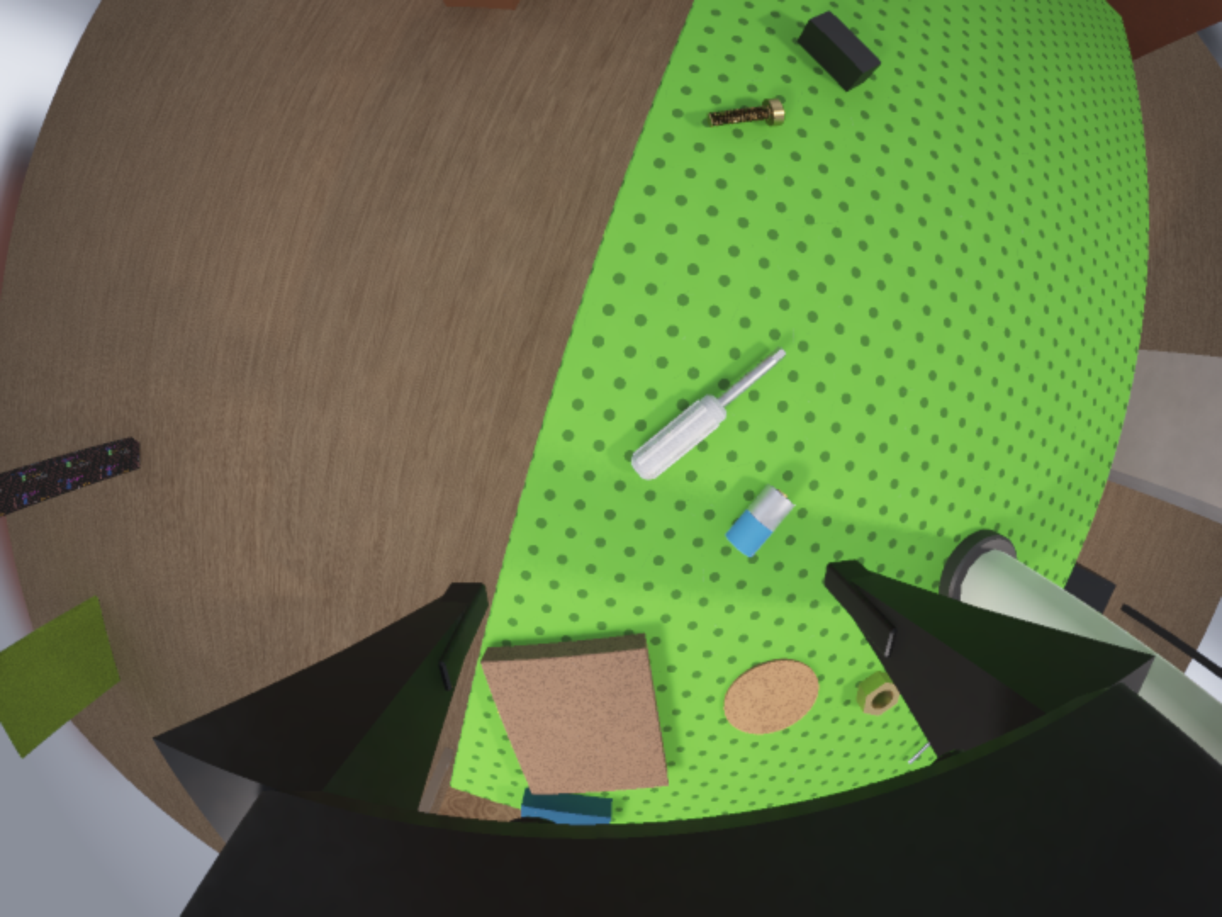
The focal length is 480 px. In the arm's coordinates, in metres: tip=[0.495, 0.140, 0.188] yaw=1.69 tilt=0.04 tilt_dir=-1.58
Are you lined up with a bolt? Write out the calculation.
Bolt: at (766, 114)
Spot straight below the gripper: (640, 433)
Offset right in the picture ≈ 0.102 m
Offset up in the picture ≈ 0.237 m
Picture right, in the arm's axes = (cos(yaw), sin(yaw)) = (cos(1.69), sin(1.69)) = (-0.119, 0.993)
Picture up, in the arm's axes = (-sin(yaw), cos(yaw)) = (-0.993, -0.119)
Move = offset right * picture right + offset up * picture up = 0.102 * (-0.119, 0.993) + 0.237 * (-0.993, -0.119) = (-0.247, 0.073) m
Target = tip + move = (0.495, 0.140) + (-0.247, 0.073) = (0.248, 0.213) m
Length of the move = sqrt((-0.247)^2 + 0.073^2) = 0.258 m
Lined up (within 0.02 m)? 0.258 >= 0.02, so no
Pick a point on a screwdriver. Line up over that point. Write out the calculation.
Screwdriver: at (695, 423)
Spot straight below the gripper: (640, 433)
Offset right in the picture ≈ 0.036 m
Offset up in the picture ≈ 0.010 m
Picture right, in the arm's axes = (cos(yaw), sin(yaw)) = (cos(1.69), sin(1.69)) = (-0.119, 0.993)
Picture up, in the arm's axes = (-sin(yaw), cos(yaw)) = (-0.993, -0.119)
Move = offset right * picture right + offset up * picture up = 0.036 * (-0.119, 0.993) + 0.010 * (-0.993, -0.119) = (-0.014, 0.035) m
Target = tip + move = (0.495, 0.140) + (-0.014, 0.035) = (0.481, 0.175) m
Length of the move = sqrt((-0.014)^2 + 0.035^2) = 0.038 m
Lined up before moving (within 0.02 m)? 0.038 >= 0.02, so no
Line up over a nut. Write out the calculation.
Nut: at (881, 700)
Spot straight below the gripper: (640, 433)
Offset right in the picture ≈ 0.232 m
Offset up in the picture ≈ -0.264 m
Picture right, in the arm's axes = (cos(yaw), sin(yaw)) = (cos(1.69), sin(1.69)) = (-0.119, 0.993)
Picture up, in the arm's axes = (-sin(yaw), cos(yaw)) = (-0.993, -0.119)
Move = offset right * picture right + offset up * picture up = 0.232 * (-0.119, 0.993) + (-0.264) * (-0.993, -0.119) = (0.235, 0.262) m
Target = tip + move = (0.495, 0.140) + (0.235, 0.262) = (0.730, 0.402) m
Length of the move = sqrt(0.235^2 + 0.262^2) = 0.352 m
Lined up before moving (within 0.02 m)? 0.352 >= 0.02, so no
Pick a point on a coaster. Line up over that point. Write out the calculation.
Coaster: at (771, 697)
Spot straight below the gripper: (640, 433)
Offset right in the picture ≈ 0.115 m
Offset up in the picture ≈ -0.242 m
Picture right, in the arm's axes = (cos(yaw), sin(yaw)) = (cos(1.69), sin(1.69)) = (-0.119, 0.993)
Picture up, in the arm's axes = (-sin(yaw), cos(yaw)) = (-0.993, -0.119)
Move = offset right * picture right + offset up * picture up = 0.115 * (-0.119, 0.993) + (-0.242) * (-0.993, -0.119) = (0.227, 0.143) m
Target = tip + move = (0.495, 0.140) + (0.227, 0.143) = (0.722, 0.283) m
Length of the move = sqrt(0.227^2 + 0.143^2) = 0.268 m
Lined up before moving (within 0.02 m)? 0.268 >= 0.02, so no
